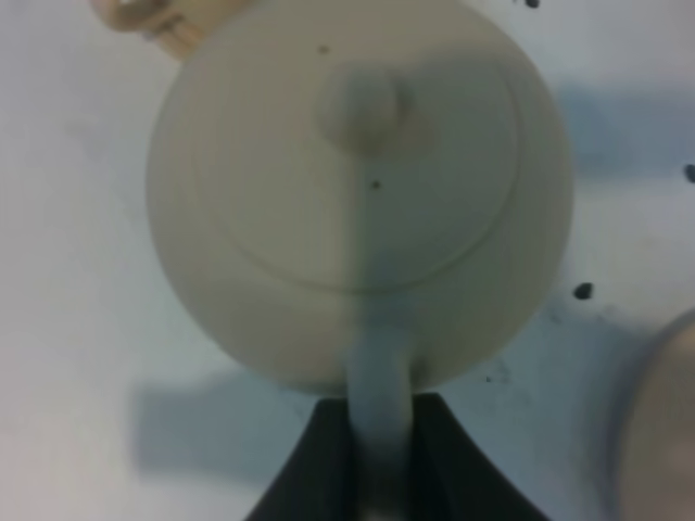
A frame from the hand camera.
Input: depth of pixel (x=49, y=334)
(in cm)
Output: Depth: 19.3 centimeters.
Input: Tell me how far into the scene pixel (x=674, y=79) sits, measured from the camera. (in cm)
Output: 23.2 centimeters.
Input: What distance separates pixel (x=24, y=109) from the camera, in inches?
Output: Close to 7.8 inches.
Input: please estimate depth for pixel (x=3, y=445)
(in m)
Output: Around 0.188 meters.
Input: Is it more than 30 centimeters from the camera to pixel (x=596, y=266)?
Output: No
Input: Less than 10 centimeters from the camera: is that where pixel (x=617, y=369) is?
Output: No
